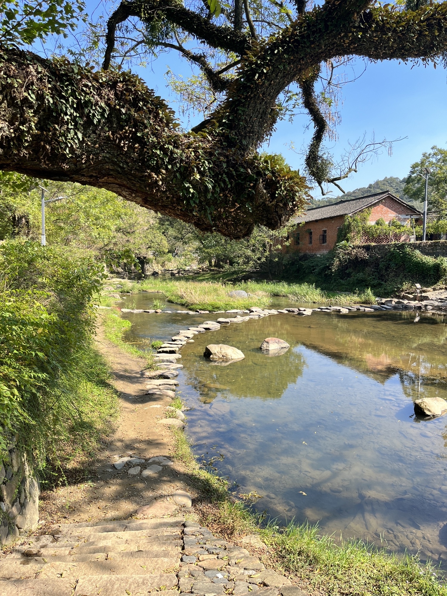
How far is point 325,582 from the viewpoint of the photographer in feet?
9.75

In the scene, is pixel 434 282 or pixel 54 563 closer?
pixel 54 563

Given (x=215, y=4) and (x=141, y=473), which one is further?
(x=141, y=473)

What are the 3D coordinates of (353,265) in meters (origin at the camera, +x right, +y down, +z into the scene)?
(9.46, -2.37, 26.91)

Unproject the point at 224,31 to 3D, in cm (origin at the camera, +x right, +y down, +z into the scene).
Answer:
(2, -391, 543)

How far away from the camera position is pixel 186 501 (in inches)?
157

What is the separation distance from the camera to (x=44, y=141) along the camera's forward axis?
3004mm

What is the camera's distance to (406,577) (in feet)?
10.6

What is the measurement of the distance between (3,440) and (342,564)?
296 centimetres

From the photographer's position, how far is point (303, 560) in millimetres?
3275

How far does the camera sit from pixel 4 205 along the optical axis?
43.2ft

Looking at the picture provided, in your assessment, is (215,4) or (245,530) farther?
(245,530)

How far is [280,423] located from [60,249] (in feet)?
26.3

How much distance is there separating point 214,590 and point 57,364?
2.36 meters

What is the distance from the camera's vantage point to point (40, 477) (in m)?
3.69

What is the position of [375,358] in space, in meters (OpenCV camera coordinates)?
(4.52, 1.81, 10.98)

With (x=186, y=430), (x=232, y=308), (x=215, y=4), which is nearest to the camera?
(x=215, y=4)

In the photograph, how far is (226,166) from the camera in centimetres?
388

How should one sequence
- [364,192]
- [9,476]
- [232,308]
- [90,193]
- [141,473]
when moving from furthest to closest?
[364,192]
[232,308]
[90,193]
[141,473]
[9,476]

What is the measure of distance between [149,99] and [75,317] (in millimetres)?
2972

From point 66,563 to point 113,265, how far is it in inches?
183

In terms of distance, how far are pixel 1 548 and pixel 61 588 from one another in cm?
80

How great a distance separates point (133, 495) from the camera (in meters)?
4.04
